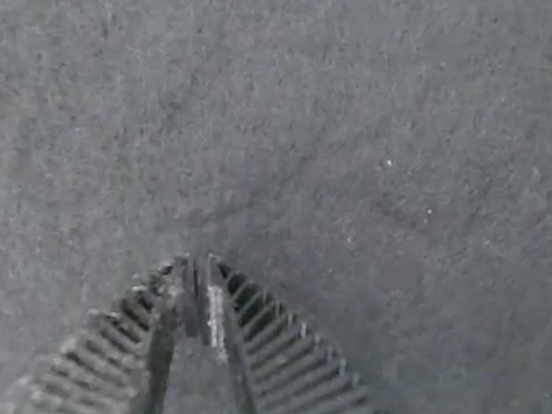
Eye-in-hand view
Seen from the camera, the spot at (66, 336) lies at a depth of 0.126 m.
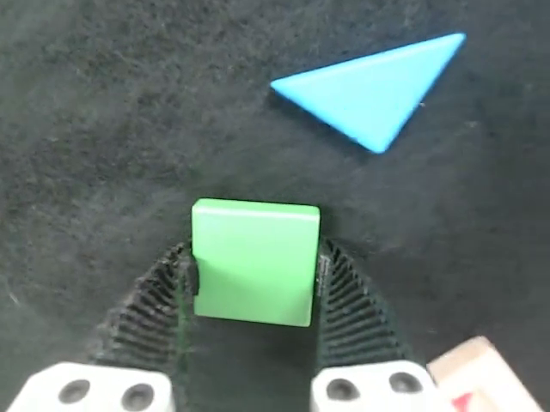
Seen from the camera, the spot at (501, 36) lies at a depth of 0.107 m.
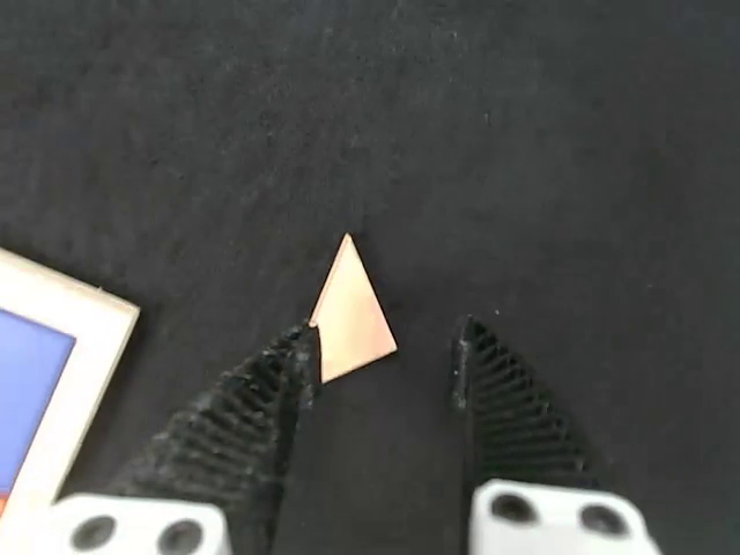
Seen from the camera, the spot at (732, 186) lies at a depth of 0.168 m.
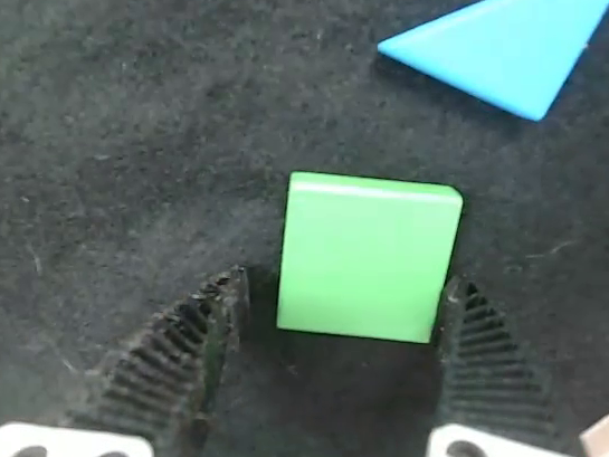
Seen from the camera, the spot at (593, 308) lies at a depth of 0.129 m.
